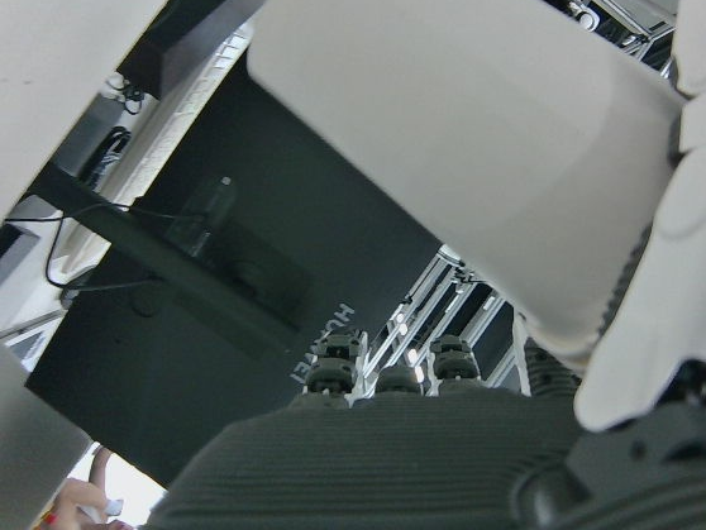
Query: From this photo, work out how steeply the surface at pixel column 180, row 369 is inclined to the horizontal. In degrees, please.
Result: 83
